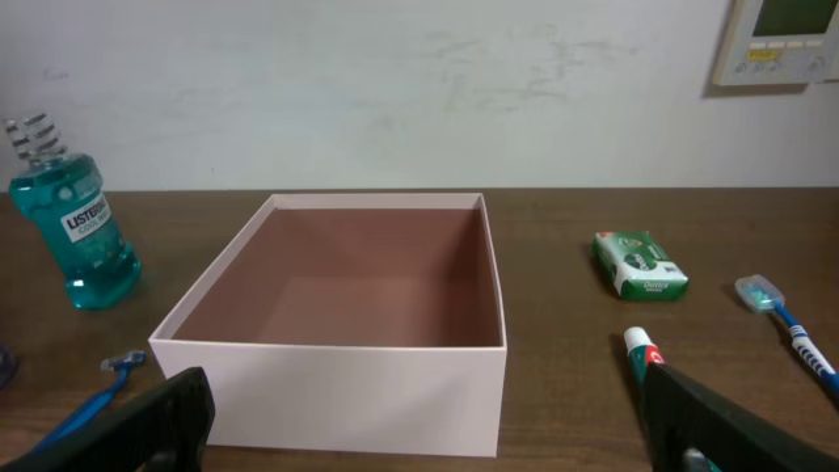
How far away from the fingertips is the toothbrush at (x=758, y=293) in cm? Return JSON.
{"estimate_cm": 40.9}

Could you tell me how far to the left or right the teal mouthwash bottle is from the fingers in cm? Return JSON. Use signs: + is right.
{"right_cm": -30.4}

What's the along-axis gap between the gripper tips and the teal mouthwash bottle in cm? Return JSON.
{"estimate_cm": 26.5}

